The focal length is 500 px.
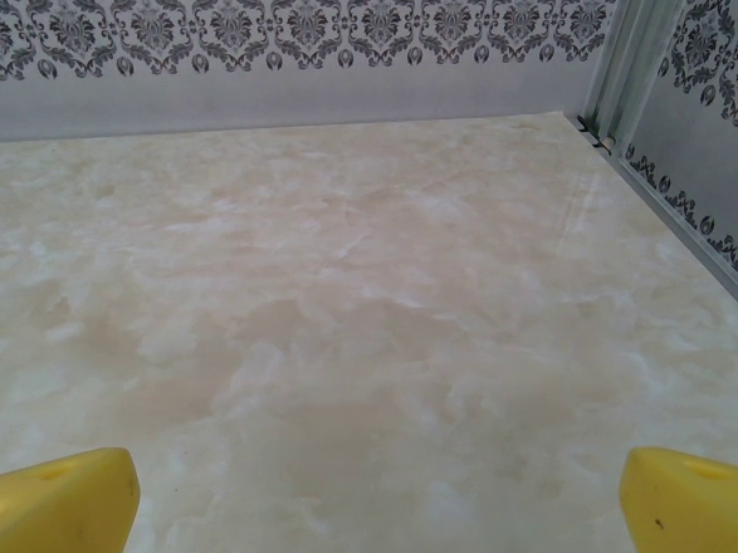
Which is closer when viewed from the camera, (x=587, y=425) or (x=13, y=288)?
(x=587, y=425)

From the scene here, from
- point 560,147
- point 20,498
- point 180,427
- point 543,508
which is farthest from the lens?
point 560,147

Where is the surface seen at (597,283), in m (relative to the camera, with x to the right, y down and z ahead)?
(0.130, 0.004, 0.277)

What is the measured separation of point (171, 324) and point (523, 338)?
0.176 meters

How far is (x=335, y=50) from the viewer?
414 millimetres

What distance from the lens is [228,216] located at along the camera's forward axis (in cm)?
31.5

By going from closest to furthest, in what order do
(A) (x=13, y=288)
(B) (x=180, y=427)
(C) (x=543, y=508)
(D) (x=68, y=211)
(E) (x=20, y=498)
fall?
(E) (x=20, y=498), (C) (x=543, y=508), (B) (x=180, y=427), (A) (x=13, y=288), (D) (x=68, y=211)

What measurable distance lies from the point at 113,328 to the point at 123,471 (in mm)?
175

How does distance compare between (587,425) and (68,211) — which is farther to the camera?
(68,211)

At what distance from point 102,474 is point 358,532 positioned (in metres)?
0.119

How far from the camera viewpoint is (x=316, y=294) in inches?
10.43

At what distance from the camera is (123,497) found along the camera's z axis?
8.9 centimetres

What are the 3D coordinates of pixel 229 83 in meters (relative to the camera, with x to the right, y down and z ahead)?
(-0.117, -0.162, 0.419)

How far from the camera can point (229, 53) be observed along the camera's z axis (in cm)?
40.4

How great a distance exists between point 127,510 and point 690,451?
0.703 ft

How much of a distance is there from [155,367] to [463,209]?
0.682 ft

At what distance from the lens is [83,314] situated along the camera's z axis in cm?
25.0

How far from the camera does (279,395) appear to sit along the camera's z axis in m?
0.219

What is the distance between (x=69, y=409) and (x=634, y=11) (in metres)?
0.491

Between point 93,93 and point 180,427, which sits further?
point 93,93

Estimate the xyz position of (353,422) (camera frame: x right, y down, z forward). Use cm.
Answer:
(-0.6, 6.2, 20.9)

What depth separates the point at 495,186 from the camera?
34.9 cm

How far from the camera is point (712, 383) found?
0.228 meters
